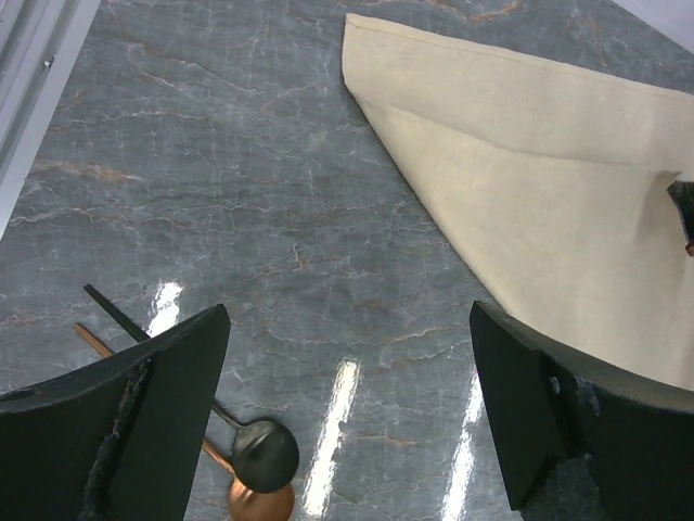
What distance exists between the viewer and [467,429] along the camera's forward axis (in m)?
0.394

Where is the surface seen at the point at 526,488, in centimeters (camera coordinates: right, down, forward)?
(4.2, 5.5, 10.2)

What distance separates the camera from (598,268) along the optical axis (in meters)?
0.452

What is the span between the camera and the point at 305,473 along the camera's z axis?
0.346 m

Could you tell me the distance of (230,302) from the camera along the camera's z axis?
0.335 meters

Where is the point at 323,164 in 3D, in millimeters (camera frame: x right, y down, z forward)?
(-25, -83, 364)

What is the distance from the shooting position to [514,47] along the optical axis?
1.420 ft

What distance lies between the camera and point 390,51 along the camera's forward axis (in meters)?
0.389

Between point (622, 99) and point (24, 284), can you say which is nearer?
point (24, 284)

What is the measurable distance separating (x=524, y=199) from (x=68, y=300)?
406mm

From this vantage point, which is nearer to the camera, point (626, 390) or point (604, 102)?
point (626, 390)

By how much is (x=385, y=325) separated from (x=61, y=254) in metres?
0.256

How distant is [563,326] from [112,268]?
0.417 metres

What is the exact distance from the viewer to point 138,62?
32.3cm

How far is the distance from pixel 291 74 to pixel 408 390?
0.959 ft

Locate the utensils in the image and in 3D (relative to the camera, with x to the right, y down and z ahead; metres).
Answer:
[266, 455], at (-0.065, 0.145, 0.317)

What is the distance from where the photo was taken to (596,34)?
46.9 cm

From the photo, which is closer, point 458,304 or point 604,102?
point 458,304
